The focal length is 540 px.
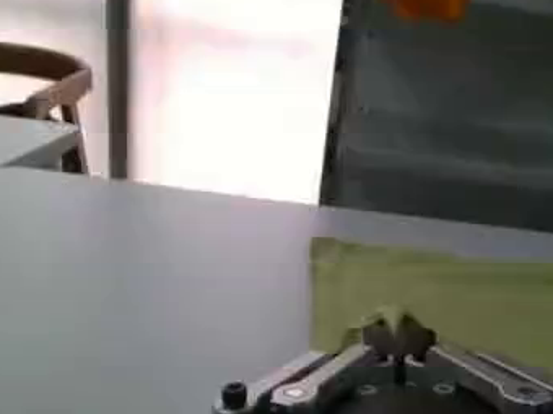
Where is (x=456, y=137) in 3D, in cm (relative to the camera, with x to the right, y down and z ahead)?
(46.3, -18.0, 132.8)

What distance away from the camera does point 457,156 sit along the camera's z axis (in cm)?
116.0

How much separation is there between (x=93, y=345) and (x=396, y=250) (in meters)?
0.284

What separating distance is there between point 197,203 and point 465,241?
295mm

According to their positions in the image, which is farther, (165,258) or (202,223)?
(202,223)

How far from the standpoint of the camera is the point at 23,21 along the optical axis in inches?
72.05

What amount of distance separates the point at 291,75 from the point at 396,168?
675 millimetres

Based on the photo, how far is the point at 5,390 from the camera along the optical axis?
1.052ft

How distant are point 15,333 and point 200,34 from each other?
1.486 meters

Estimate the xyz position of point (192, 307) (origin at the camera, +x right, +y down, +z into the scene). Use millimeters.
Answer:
(-59, 74, 408)

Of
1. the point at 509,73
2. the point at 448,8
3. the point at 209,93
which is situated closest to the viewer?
the point at 448,8

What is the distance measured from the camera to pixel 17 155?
702mm

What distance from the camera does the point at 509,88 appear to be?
1413mm

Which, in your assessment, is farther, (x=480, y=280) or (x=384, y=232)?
(x=384, y=232)

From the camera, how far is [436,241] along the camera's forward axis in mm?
557

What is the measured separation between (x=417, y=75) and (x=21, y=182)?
1.105 metres

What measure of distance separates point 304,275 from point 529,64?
1.218 m

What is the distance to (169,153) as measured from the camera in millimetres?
1873

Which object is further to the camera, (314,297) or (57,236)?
(57,236)

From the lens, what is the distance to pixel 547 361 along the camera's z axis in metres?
0.364

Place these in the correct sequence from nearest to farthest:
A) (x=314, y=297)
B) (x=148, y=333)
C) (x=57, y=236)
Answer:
(x=148, y=333) < (x=314, y=297) < (x=57, y=236)

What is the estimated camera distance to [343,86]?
101.5 cm

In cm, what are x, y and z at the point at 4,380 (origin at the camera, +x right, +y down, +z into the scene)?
(-15.0, 9.8, 32.7)
